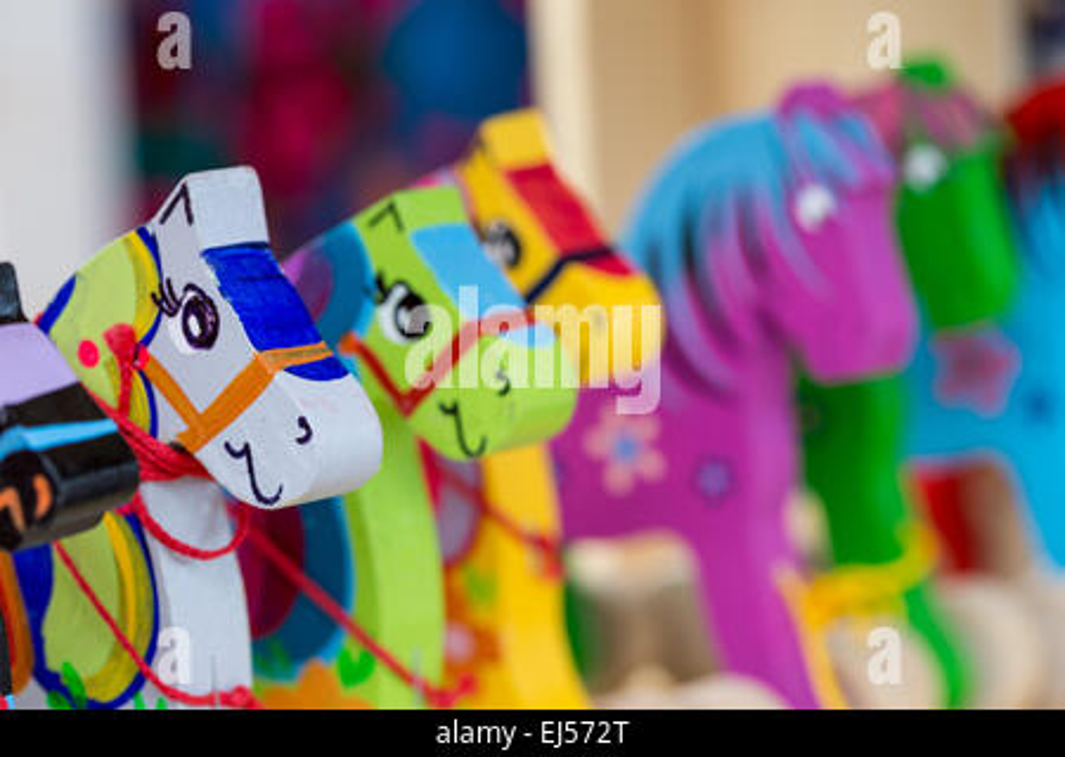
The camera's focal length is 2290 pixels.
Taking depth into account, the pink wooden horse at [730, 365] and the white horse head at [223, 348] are 20 cm apart.
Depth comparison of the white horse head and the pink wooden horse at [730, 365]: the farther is the pink wooden horse.
